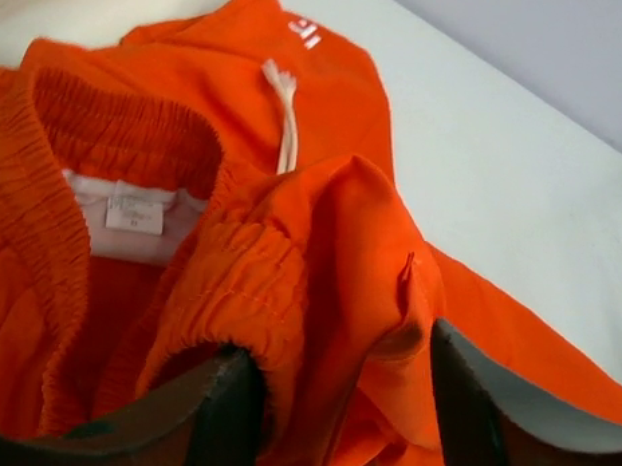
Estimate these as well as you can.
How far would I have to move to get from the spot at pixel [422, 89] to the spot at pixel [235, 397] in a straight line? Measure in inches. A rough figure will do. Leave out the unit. 20
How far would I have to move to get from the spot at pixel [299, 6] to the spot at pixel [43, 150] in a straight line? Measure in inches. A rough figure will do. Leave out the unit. 14
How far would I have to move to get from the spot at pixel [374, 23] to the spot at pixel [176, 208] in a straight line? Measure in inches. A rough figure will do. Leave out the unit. 15
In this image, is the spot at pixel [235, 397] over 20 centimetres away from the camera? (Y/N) N.
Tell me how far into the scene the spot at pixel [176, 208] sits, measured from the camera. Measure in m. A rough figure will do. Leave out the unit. 0.31
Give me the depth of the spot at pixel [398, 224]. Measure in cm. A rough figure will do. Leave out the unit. 15
